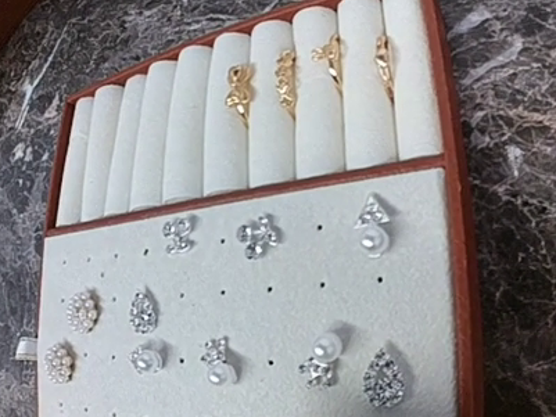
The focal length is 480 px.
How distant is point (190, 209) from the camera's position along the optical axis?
140mm

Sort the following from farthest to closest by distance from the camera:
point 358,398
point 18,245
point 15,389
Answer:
1. point 18,245
2. point 15,389
3. point 358,398

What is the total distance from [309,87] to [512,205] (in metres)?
0.06

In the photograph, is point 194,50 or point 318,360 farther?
point 194,50

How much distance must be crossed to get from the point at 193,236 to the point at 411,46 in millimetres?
80

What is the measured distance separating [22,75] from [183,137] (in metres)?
0.20

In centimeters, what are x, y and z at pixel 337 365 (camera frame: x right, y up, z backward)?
(1.4, -3.6, -10.5)

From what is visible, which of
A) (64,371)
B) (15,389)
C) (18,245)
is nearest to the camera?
(64,371)

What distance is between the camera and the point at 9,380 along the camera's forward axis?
20.7 cm

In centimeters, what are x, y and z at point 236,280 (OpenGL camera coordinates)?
(-1.1, -1.9, -12.4)

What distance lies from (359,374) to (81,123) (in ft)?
0.49

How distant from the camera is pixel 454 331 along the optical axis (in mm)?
95

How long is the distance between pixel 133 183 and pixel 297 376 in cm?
8.6

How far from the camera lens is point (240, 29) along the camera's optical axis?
5.90 inches

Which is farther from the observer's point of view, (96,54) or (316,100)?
(96,54)

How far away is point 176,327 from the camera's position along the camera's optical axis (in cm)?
13.0

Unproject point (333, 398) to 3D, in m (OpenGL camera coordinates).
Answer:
(0.012, -0.044, -0.103)

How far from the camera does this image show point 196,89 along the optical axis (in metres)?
0.15

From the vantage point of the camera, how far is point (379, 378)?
0.10m

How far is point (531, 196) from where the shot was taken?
4.47 inches

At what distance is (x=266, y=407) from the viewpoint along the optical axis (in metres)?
0.11

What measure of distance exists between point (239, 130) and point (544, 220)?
0.294 feet

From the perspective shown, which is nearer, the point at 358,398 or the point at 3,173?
the point at 358,398
